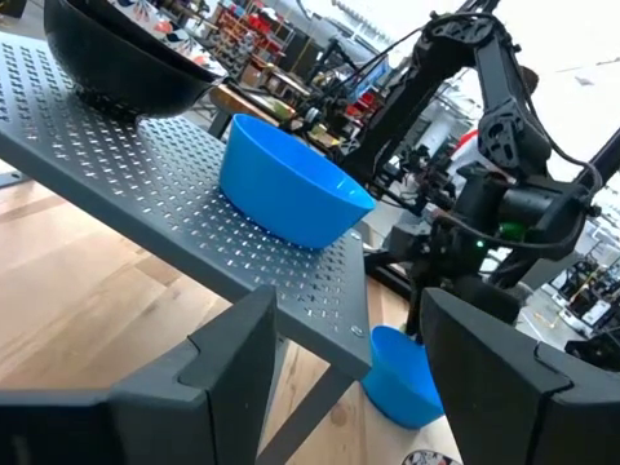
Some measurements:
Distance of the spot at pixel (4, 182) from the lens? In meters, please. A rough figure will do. 0.40 meters
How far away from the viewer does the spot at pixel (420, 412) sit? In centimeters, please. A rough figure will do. 43 centimeters
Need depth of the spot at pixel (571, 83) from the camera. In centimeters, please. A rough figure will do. 339 centimeters
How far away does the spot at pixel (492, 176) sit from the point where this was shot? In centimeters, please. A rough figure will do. 47 centimeters
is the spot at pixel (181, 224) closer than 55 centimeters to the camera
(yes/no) Yes
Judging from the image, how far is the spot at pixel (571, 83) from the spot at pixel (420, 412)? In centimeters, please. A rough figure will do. 387 centimeters
